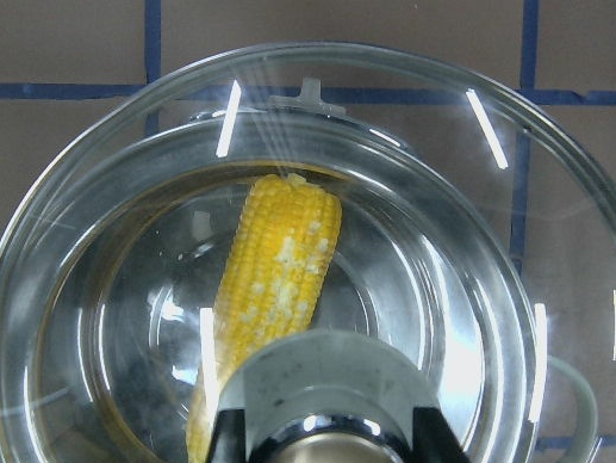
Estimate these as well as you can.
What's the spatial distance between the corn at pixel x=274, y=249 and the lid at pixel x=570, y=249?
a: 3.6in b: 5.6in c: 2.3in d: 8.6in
d
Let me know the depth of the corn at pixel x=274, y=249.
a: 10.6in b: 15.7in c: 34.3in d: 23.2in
a
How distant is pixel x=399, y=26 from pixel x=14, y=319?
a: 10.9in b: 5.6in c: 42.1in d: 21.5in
a
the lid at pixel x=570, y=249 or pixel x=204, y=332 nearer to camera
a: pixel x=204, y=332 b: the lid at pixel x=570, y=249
a
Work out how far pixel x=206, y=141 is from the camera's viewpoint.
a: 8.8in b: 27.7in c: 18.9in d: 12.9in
a
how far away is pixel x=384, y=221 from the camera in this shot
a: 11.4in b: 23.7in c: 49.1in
a
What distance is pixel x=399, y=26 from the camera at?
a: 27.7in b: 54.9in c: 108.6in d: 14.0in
d
